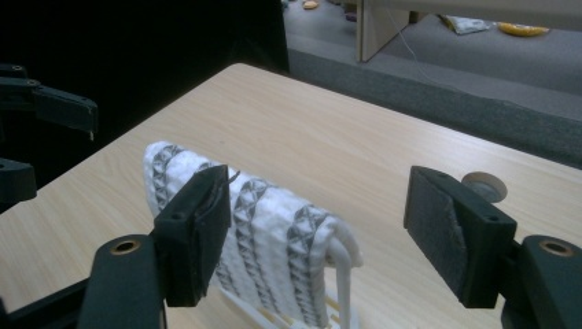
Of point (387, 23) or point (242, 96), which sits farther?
point (387, 23)

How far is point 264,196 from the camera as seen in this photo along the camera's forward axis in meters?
0.154

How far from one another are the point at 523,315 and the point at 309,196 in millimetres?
332

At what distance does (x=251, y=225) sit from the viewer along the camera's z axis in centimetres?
15.5

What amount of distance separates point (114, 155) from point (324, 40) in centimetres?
174.2

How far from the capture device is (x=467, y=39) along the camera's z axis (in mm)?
1742

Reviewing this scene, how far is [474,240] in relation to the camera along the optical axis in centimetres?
6.8

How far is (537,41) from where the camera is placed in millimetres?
1636

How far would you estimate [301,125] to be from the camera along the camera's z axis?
494mm

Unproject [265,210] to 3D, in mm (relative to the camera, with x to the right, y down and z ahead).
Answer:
(-12, 23, 150)

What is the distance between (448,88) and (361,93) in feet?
1.370

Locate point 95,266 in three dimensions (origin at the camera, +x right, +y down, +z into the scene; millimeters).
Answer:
(-38, 20, 57)

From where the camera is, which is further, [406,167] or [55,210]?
[55,210]

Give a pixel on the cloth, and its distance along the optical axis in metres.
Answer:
(268,232), 0.150 metres

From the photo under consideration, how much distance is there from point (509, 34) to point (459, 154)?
6.009 feet

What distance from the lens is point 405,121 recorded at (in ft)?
1.531

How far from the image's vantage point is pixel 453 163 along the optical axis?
396mm

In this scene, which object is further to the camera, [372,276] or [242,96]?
[242,96]
